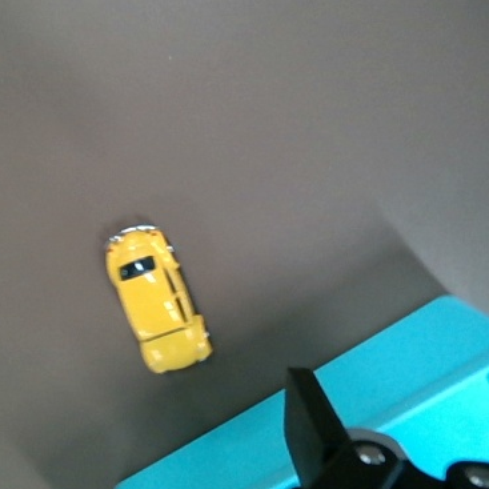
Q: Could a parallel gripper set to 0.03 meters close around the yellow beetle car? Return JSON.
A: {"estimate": false}
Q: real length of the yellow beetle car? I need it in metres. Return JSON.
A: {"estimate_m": 0.107}
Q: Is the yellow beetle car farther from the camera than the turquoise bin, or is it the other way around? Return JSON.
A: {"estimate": "yellow beetle car"}
